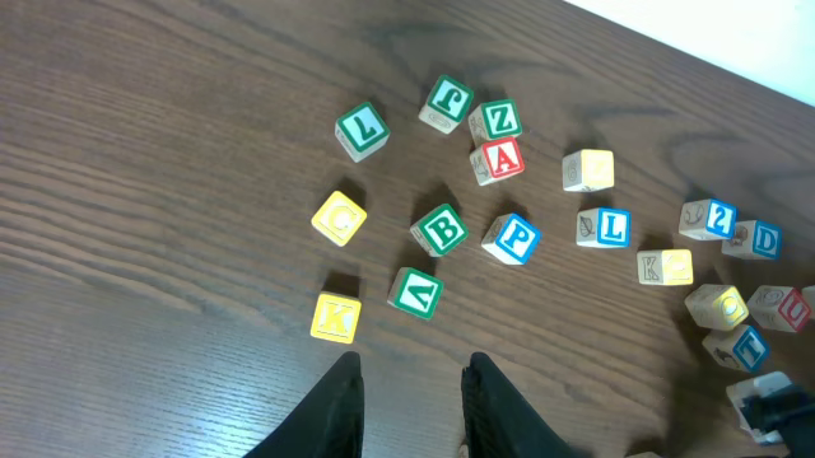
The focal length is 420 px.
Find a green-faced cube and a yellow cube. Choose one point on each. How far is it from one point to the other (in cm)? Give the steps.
Green-faced cube: at (361, 129), depth ≈ 30.4 cm
Yellow cube: at (338, 220), depth ≈ 29.6 cm
Offset in the image plane ≈ 6.9 cm
Depth offset = 30.4 - 29.6 = 0.8 cm
Distance = sqrt(offset in the image plane^2 + depth offset^2) = sqrt(6.9^2 + 0.8^2) = 6.9 cm
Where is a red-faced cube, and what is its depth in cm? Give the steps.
Position in the image: (497, 159)
Edge pixels: (474, 167), (520, 152)
Apparent size = sqrt((520 - 474)^2 + (167 - 152)^2) = 48 px
Actual size ≈ 3.8 cm
Distance = focal length * actual size / apparent size = 420 * 3.8 / 48 = 33.2 cm
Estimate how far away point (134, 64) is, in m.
0.30
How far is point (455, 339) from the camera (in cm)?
33.7
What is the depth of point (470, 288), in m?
0.34
